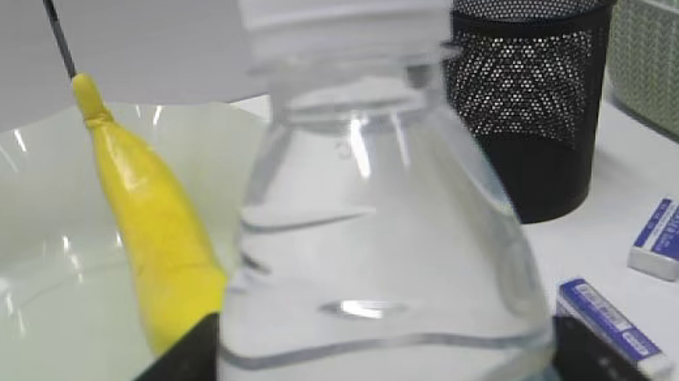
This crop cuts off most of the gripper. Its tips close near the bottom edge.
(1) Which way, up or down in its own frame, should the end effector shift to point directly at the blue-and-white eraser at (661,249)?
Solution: down
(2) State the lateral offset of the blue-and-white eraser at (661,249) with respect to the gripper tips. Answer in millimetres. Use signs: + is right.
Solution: 115
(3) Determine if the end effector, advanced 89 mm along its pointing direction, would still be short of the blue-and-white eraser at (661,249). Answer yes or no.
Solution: Yes
